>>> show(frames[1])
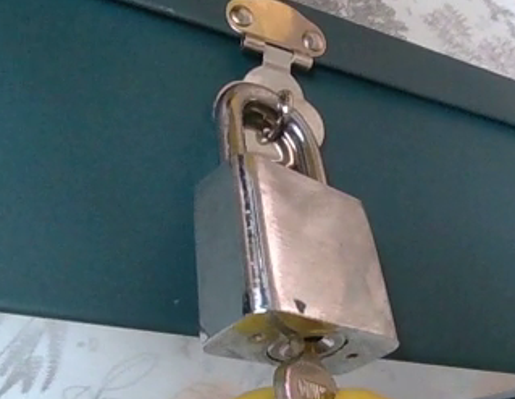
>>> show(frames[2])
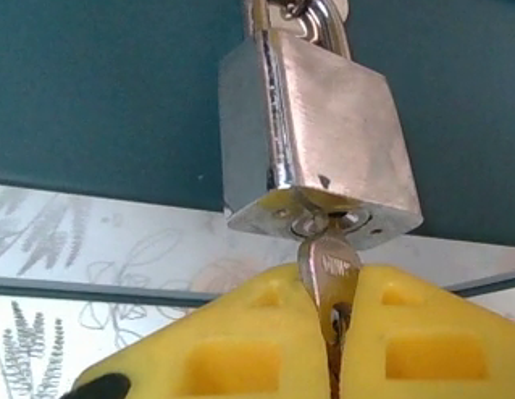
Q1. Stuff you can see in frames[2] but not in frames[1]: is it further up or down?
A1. down

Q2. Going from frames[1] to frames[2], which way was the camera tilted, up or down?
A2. down

